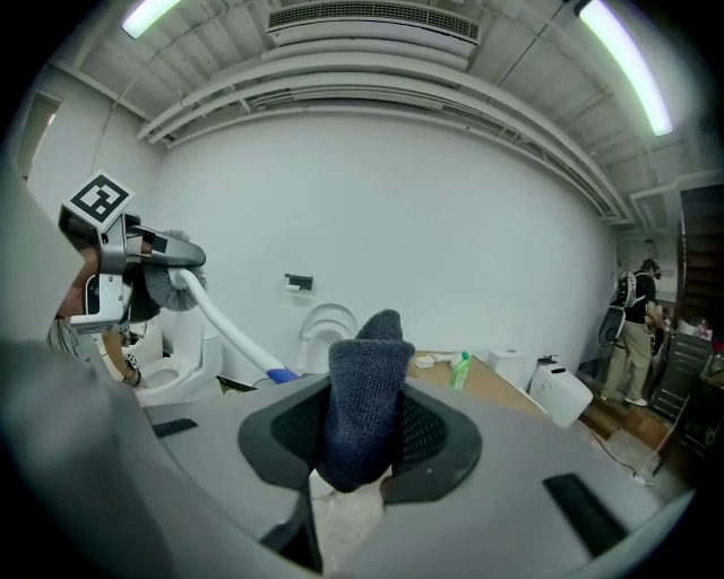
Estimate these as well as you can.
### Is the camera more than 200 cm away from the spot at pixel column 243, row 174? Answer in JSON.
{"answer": false}

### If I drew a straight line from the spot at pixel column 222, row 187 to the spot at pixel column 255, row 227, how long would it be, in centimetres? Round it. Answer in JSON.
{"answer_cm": 54}

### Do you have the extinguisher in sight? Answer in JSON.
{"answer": false}

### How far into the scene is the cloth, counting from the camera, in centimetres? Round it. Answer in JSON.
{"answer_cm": 8}

